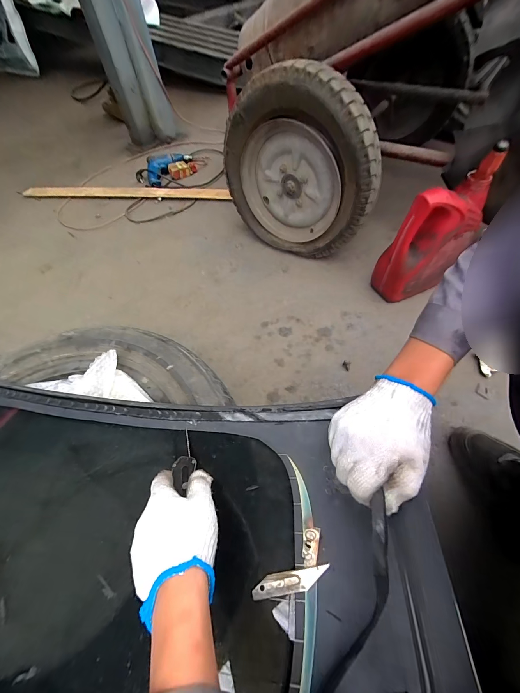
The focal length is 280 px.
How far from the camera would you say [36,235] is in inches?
43.83

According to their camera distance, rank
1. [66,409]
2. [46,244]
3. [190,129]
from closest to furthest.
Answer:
[66,409] < [46,244] < [190,129]

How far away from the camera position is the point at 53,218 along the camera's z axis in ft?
3.858

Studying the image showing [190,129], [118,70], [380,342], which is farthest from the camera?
[190,129]

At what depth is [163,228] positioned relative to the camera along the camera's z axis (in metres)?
1.098

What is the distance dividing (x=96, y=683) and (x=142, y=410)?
0.284 m

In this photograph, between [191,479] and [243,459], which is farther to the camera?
[243,459]

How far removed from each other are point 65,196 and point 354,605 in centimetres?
166.5

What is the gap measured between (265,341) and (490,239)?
1.694 ft

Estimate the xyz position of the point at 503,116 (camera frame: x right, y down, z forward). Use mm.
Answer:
(551, -521, 657)

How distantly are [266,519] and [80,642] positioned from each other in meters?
0.229

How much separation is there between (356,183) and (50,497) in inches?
32.94

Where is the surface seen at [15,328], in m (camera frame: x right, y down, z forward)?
(-0.779, -0.055, 0.863)

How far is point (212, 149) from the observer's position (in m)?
1.487

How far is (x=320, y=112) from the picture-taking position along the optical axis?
0.641 m

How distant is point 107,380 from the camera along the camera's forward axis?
18.17 inches

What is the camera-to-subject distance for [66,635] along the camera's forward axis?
28.8 centimetres

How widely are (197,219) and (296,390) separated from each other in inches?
32.22

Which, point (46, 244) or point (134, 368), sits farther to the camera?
point (46, 244)

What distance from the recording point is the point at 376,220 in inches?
39.13

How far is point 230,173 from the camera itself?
884 mm

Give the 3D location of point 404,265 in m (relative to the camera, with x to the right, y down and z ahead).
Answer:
(0.371, -0.207, 0.732)
